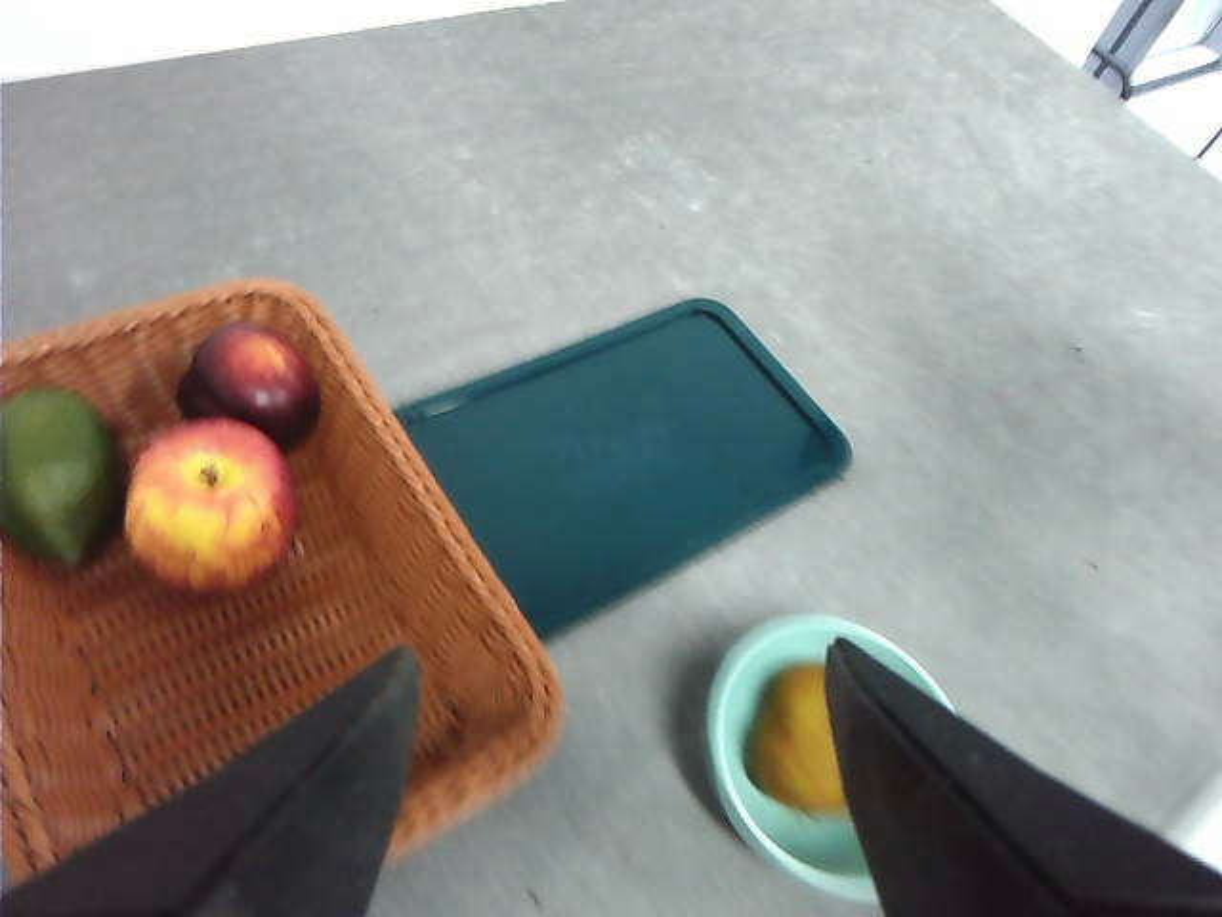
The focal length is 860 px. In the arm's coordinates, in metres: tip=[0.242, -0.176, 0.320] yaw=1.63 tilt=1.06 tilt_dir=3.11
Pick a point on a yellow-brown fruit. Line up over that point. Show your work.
Yellow-brown fruit: pixel (800, 736)
Going straight down, the gripper lands: below the picture
Offset right in the picture ≈ 0.122 m
Offset up in the picture ≈ 0.100 m
Picture right, in the arm's axes = (cos(yaw), sin(yaw)) = (cos(1.63), sin(1.63)) = (-0.059, 0.998)
Picture up, in the arm's axes = (-sin(yaw), cos(yaw)) = (-0.998, -0.059)
Move = offset right × picture right + offset up × picture up = 0.122 × (-0.059, 0.998) + 0.100 × (-0.998, -0.059) = (-0.107, 0.116) m
Target = tip + move = (0.242, -0.176) + (-0.107, 0.116) = (0.135, -0.060) m
Distance to move = √((-0.107)² + 0.116²) = 0.158 m
Already lined up (within 0.02 m)? 0.158 ≥ 0.02, so no
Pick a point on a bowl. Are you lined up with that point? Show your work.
Bowl: pixel (728, 709)
Going straight down, the gripper lands: below the picture
Offset right in the picture ≈ 0.095 m
Offset up in the picture ≈ 0.120 m
Picture right, in the arm's axes = (cos(yaw), sin(yaw)) = (cos(1.63), sin(1.63)) = (-0.059, 0.998)
Picture up, in the arm's axes = (-sin(yaw), cos(yaw)) = (-0.998, -0.059)
Move = offset right × picture right + offset up × picture up = 0.095 × (-0.059, 0.998) + 0.120 × (-0.998, -0.059) = (-0.125, 0.088) m
Target = tip + move = (0.242, -0.176) + (-0.125, 0.088) = (0.117, -0.088) m
Distance to move = √((-0.125)² + 0.088²) = 0.153 m
Lined up (within 0.02 m)? 0.153 ≥ 0.02, so no
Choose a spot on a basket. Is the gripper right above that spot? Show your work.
Basket: pixel (231, 667)
Going straight down, the gripper lands: below the picture
Offset right in the picture ≈ -0.135 m
Offset up in the picture ≈ 0.123 m
Picture right, in the arm's axes = (cos(yaw), sin(yaw)) = (cos(1.63), sin(1.63)) = (-0.059, 0.998)
Picture up, in the arm's axes = (-sin(yaw), cos(yaw)) = (-0.998, -0.059)
Move = offset right × picture right + offset up × picture up = -0.135 × (-0.059, 0.998) + 0.123 × (-0.998, -0.059) = (-0.115, -0.142) m
Target = tip + move = (0.242, -0.176) + (-0.115, -0.142) = (0.127, -0.318) m
Distance to move = √((-0.115)² + (-0.142)²) = 0.183 m
Lined up (within 0.02 m)? 0.183 ≥ 0.02, so no
